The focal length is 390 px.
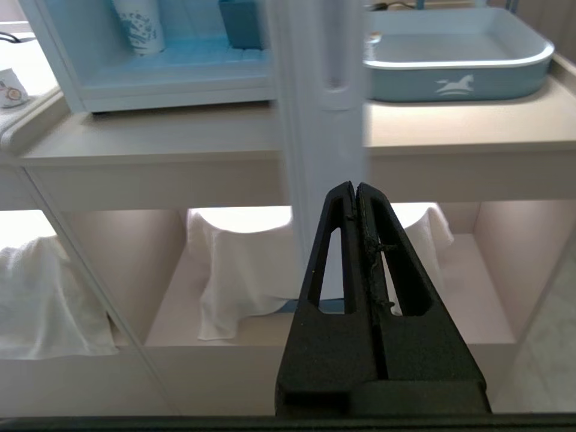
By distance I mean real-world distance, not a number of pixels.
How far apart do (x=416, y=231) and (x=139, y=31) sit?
0.607 m

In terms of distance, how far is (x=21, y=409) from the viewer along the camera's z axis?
43.94 inches

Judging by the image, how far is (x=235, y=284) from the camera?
850mm

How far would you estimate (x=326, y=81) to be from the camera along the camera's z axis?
192 mm

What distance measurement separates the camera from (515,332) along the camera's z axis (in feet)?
2.597

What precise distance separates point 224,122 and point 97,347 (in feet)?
2.055

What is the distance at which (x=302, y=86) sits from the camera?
195mm

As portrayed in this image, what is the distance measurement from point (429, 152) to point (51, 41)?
53.4 centimetres

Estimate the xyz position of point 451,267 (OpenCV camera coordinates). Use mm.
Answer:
(412, 131, 955)

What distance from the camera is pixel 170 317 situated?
947 millimetres

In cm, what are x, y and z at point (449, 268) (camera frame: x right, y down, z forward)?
(40.6, 13.2, 95.5)

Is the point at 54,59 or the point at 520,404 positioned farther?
the point at 520,404

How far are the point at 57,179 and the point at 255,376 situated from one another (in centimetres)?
62.1

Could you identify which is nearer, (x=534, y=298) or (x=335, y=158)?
(x=335, y=158)

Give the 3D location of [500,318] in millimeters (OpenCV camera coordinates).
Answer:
(478, 231, 840)

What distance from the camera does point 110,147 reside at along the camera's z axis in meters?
0.568

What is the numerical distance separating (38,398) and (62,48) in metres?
0.944

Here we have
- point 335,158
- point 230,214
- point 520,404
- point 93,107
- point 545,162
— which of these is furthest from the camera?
point 520,404

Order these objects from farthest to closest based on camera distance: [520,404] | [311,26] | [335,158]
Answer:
[520,404] → [335,158] → [311,26]

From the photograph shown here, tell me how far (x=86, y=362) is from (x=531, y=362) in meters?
1.245

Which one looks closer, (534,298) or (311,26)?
(311,26)

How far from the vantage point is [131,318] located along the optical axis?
856 millimetres

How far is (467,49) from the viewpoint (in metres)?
0.757
